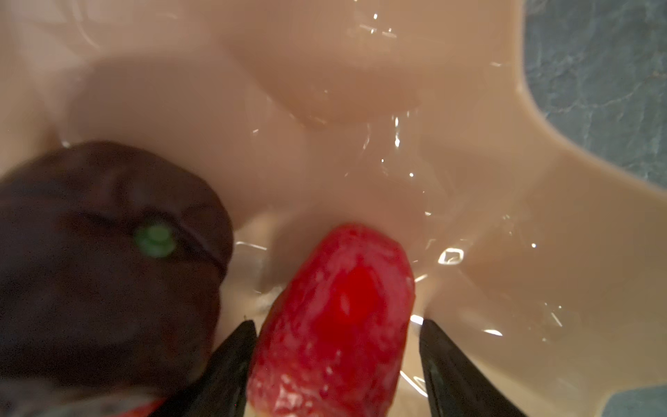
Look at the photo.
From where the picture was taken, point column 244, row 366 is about 82 mm away.
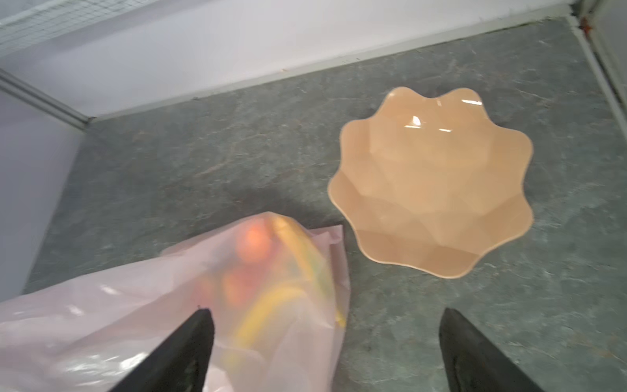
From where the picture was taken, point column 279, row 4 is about 451 mm away.
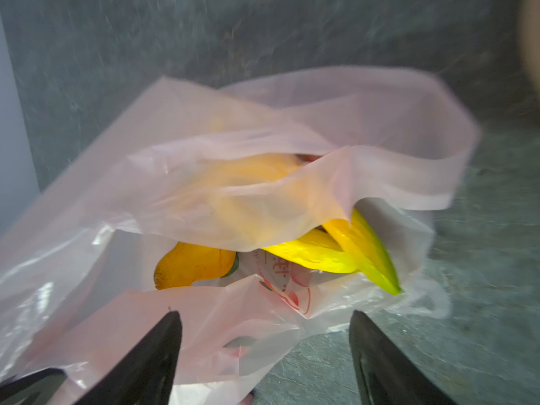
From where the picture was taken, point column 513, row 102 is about 143 mm away.
